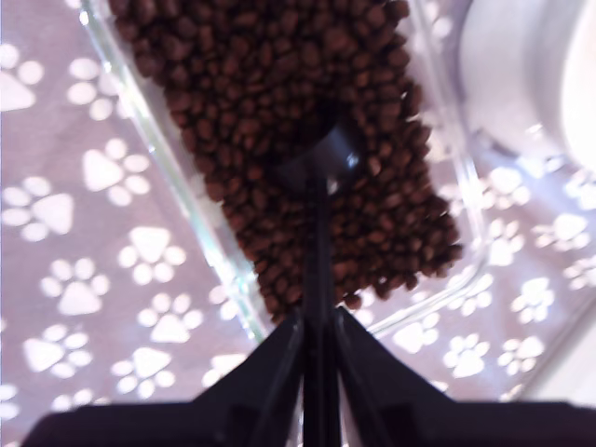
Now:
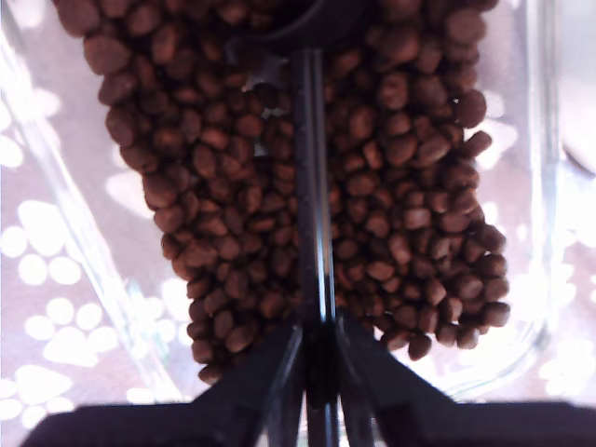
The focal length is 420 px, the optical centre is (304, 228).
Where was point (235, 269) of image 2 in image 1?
[283, 249]
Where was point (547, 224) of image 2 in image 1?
[491, 194]
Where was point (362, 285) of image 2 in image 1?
[366, 250]
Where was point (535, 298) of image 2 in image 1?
[494, 249]
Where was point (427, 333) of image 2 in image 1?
[414, 273]
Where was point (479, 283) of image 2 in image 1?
[440, 232]
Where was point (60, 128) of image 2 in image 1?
[154, 178]
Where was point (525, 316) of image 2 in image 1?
[491, 264]
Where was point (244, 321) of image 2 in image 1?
[294, 283]
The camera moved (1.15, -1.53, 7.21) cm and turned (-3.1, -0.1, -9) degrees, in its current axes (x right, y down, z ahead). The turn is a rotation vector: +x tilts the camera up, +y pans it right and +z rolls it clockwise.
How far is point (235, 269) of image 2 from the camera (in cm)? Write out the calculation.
Match in image 1: (283, 249)
Lens distortion: small
Corrected for the turn = (283, 249) rotated by (3.1, 0.1, 9) degrees = (283, 223)
Disparity in x = 283 − 235 = 48 px
Pixels from centre = 283 − 304 = -21 px
Depth = (focal length × move right − pixels from centre × move ahead) / disparity = (420 × 1.15 − (-21) × 7.21) / 48 = (483 − (-151.41)) / 48 = 634.41 / 48 = 13.2 cm
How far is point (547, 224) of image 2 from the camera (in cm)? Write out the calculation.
Match in image 1: (491, 194)
Lens distortion: small
Corrected for the turn = (491, 194) rotated by (3.1, 0.1, 9) degrees = (497, 201)
Disparity in x = 497 − 547 = -50 px
Pixels from centre = 497 − 304 = 193 px
Depth = (focal length × move right − pixels from centre × move ahead) / disparity = (420 × 1.15 − 193 × 7.21) / (-50) = (483 − 1391.53) / (-50) = -908.53 / (-50) = 18.2 cm
